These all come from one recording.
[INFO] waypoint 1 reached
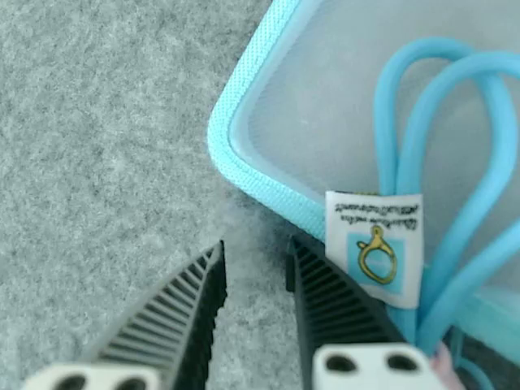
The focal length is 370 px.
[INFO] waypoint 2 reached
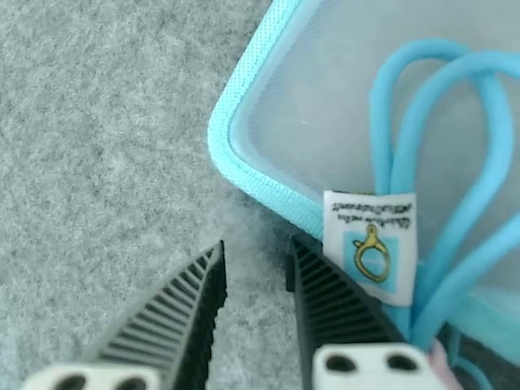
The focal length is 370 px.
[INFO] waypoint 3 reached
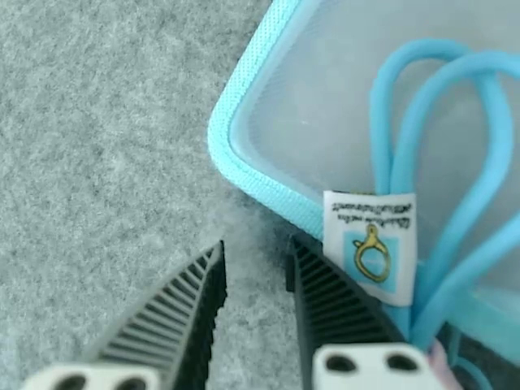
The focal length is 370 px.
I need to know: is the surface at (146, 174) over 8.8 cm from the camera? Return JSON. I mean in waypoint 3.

{"answer": true}

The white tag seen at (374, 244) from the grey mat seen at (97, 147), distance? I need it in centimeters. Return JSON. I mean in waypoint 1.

{"answer_cm": 14.9}

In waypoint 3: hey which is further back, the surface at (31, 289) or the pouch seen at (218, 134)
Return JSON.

{"answer": "surface at (31, 289)"}

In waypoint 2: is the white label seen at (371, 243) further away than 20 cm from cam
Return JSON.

{"answer": false}

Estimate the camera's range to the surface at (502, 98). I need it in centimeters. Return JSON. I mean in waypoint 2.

{"answer_cm": 11.9}

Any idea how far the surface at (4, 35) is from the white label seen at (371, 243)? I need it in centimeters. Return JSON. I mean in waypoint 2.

{"answer_cm": 26.0}

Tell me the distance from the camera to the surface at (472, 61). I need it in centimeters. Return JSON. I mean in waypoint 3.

{"answer_cm": 11.9}

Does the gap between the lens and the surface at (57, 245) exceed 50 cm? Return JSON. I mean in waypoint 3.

{"answer": false}

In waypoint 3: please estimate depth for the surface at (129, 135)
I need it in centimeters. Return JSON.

{"answer_cm": 18.3}

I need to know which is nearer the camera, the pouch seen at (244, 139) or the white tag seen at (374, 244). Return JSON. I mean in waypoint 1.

{"answer": "white tag"}

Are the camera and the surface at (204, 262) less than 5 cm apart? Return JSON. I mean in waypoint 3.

{"answer": false}

